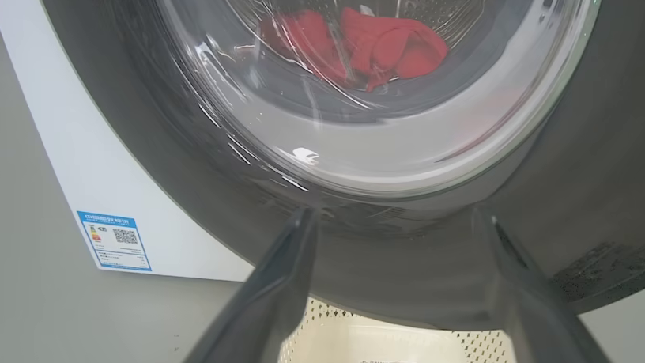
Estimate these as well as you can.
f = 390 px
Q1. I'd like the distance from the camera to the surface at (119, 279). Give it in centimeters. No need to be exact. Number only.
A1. 62

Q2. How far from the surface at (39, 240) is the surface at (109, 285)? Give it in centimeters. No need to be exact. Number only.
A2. 14

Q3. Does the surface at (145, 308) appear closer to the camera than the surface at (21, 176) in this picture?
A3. yes

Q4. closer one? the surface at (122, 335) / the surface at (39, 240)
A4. surface at (122, 335)

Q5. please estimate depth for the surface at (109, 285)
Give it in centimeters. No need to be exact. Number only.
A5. 61

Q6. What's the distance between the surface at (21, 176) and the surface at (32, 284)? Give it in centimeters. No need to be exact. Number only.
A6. 23

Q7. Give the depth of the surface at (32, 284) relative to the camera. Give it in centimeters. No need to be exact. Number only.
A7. 60

